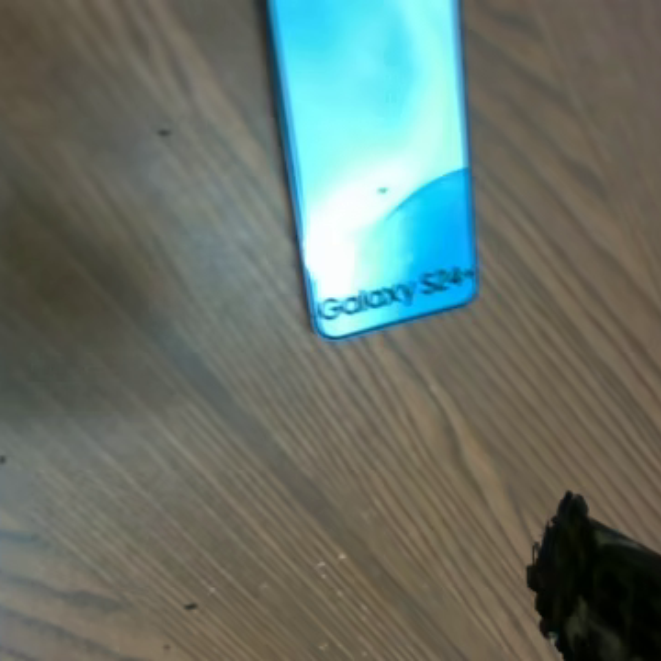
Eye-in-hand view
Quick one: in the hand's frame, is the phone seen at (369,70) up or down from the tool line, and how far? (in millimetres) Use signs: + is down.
-62
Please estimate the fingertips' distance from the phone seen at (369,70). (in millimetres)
181
